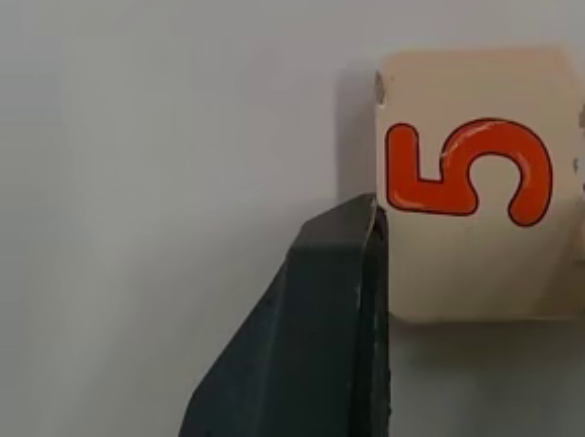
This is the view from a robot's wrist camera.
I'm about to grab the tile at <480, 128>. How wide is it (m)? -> Around 0.025 m across.
